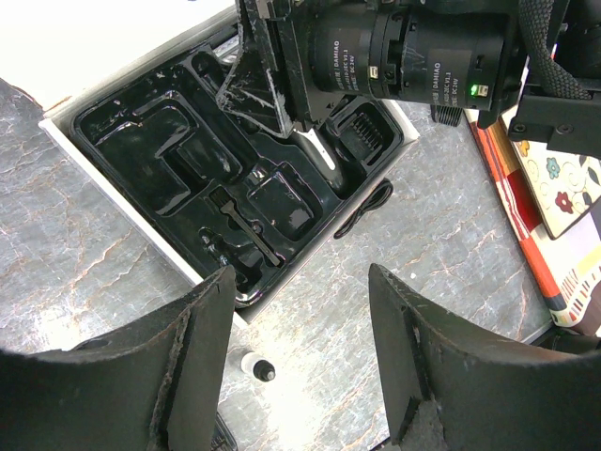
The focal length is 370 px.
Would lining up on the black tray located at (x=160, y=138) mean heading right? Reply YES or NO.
NO

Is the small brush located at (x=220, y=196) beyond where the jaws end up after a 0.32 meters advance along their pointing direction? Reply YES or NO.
NO

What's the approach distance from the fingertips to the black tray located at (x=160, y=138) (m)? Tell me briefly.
0.188 meters or so.

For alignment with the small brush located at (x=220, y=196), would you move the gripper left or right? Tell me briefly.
Should be left.

